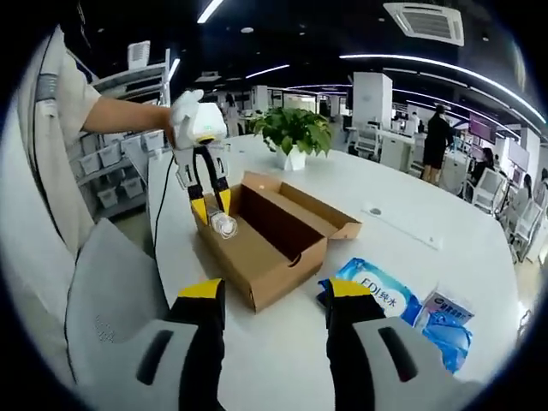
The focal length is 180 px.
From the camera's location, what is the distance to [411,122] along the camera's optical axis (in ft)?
12.21

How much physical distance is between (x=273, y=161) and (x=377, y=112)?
4.98 meters

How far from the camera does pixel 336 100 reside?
5.16 metres

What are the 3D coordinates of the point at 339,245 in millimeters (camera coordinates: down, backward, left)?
(101, -396, -152)

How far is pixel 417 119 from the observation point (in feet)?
12.14

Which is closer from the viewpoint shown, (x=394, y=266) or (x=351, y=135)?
(x=394, y=266)

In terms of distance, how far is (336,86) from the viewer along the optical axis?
486.9 centimetres

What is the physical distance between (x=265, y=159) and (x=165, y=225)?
67.8 centimetres

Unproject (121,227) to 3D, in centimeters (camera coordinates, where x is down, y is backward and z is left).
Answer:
(31.8, -166.0, 194.9)

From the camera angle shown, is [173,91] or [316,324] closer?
[316,324]

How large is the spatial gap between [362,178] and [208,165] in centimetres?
70.3

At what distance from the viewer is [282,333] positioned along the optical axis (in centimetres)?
22.3

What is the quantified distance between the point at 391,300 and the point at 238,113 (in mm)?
6036

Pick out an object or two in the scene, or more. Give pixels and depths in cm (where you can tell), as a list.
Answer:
- box [274, 235]: 41.2 cm
- blue tissue pack [445, 321]
- potted plant [295, 137]: 71.4 cm
- wipes pack [377, 295]

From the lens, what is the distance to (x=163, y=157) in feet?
4.13

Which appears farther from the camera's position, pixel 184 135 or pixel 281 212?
pixel 281 212

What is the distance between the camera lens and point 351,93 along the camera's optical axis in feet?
15.21

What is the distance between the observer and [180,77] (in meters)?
4.25
